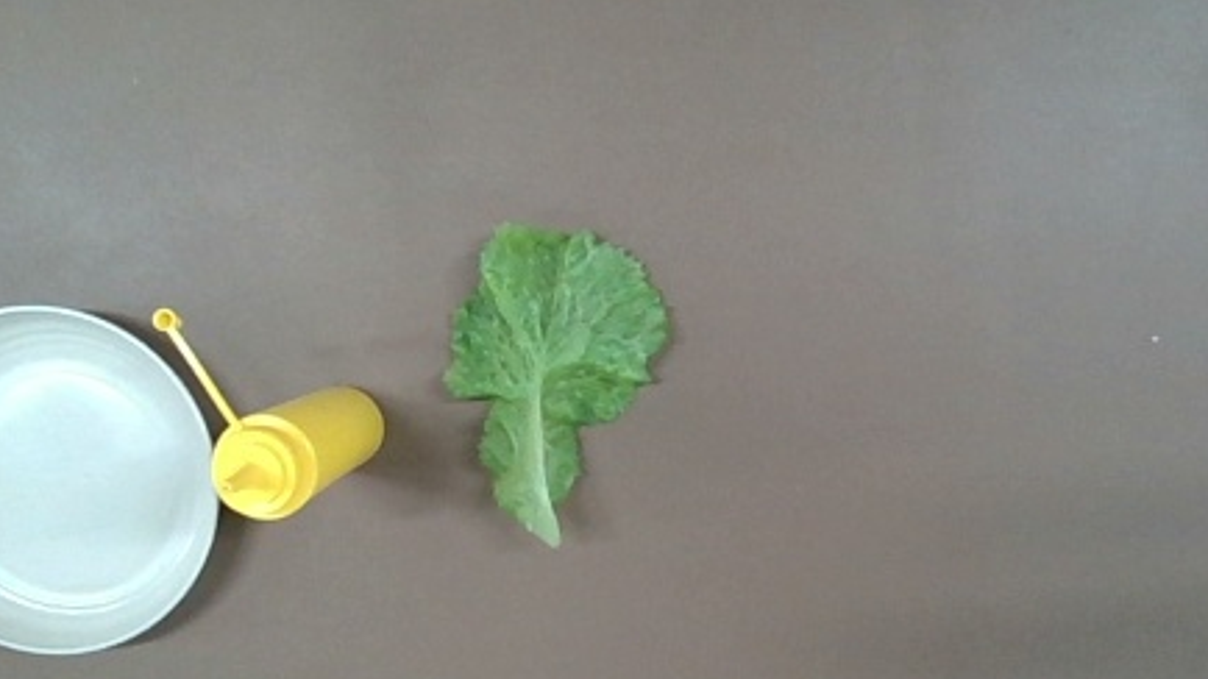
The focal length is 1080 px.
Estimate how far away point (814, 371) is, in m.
0.604
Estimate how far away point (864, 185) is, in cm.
59.1
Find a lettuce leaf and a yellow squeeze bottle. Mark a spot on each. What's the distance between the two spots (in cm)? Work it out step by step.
Lettuce leaf: at (560, 329), depth ~ 58.6 cm
Yellow squeeze bottle: at (276, 454), depth ~ 46.3 cm
Offset in the image plane ~ 13.4 cm
Depth offset = 58.6 - 46.3 = 12.3 cm
Straight-line distance = sqrt(offset in the image plane**2 + depth offset**2) = sqrt(13.4**2 + 12.3**2) = 18.2 cm
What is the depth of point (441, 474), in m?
0.618
